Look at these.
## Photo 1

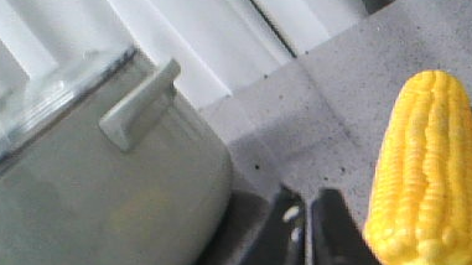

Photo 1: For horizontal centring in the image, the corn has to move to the left.
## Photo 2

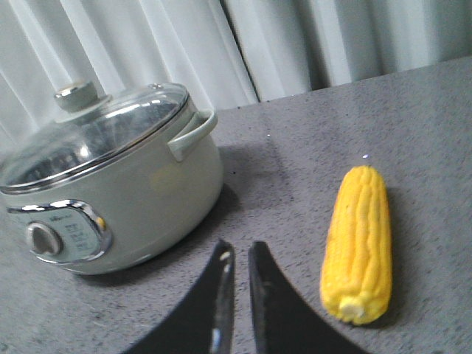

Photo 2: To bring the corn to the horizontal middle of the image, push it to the left.
